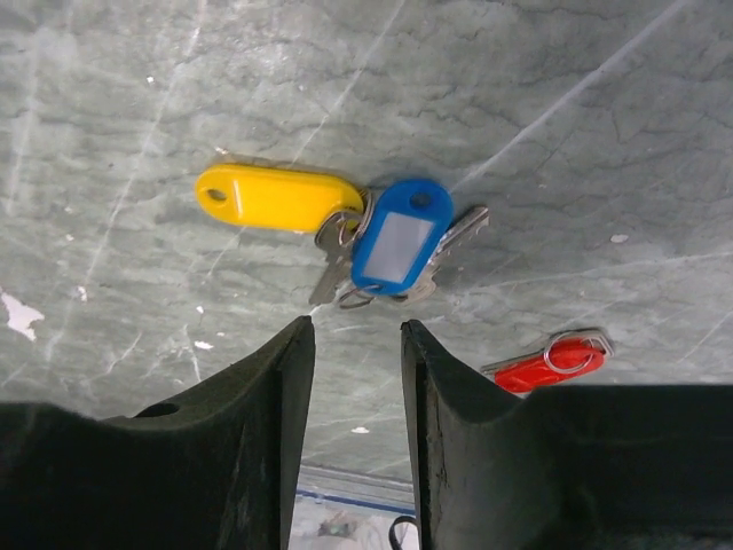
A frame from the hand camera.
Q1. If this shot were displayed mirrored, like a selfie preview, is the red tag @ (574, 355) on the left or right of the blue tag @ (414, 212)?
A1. left

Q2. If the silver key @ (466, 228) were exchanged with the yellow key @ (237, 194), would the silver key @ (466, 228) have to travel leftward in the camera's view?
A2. yes

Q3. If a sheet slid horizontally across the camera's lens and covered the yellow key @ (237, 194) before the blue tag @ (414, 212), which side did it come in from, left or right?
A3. left

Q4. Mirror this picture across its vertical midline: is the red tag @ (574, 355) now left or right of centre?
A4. left

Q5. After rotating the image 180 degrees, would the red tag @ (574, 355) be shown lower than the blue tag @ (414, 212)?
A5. no

